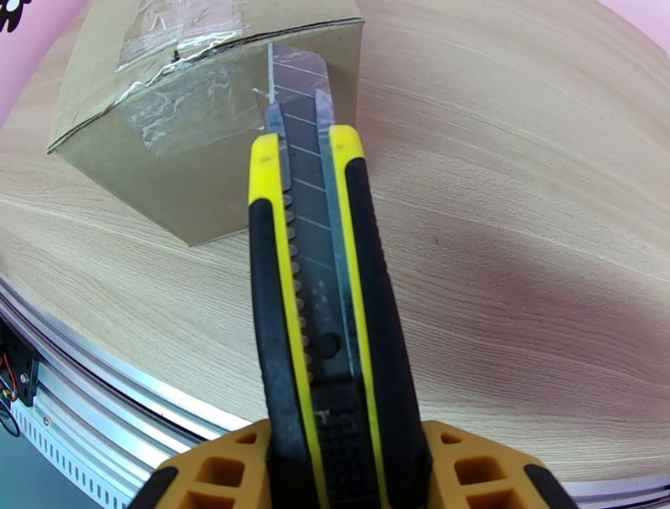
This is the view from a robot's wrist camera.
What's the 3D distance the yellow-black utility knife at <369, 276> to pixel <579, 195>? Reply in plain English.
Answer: Measured in 3D, the distance from the yellow-black utility knife at <369, 276> to pixel <579, 195> is 28.0 centimeters.
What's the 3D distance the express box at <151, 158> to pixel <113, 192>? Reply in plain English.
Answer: Measured in 3D, the distance from the express box at <151, 158> to pixel <113, 192> is 3.6 centimeters.
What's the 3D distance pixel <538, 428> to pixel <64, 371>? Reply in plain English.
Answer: Measured in 3D, the distance from pixel <538, 428> to pixel <64, 371> is 42.6 centimeters.
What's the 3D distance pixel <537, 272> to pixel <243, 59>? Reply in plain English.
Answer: Measured in 3D, the distance from pixel <537, 272> to pixel <243, 59> is 24.7 centimeters.
